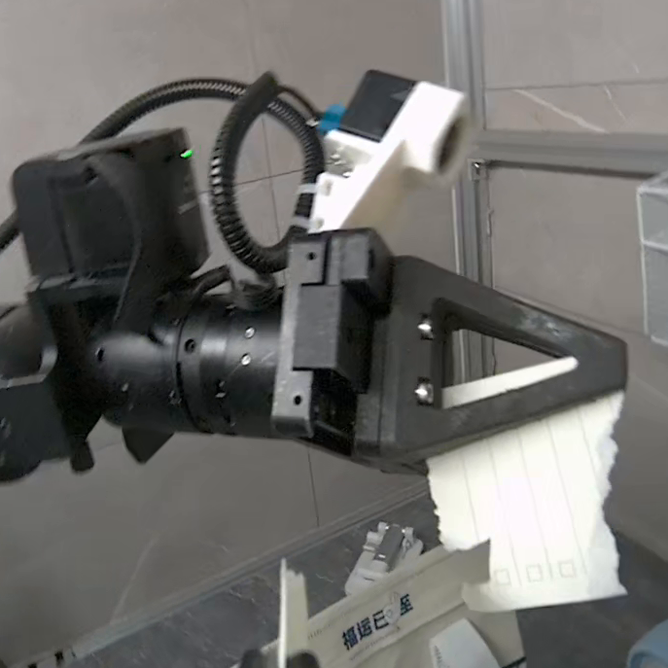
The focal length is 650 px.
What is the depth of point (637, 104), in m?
0.654
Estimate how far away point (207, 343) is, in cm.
23.7
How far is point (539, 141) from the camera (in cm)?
75.6
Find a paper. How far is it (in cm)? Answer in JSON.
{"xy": [521, 486], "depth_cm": 20.6}
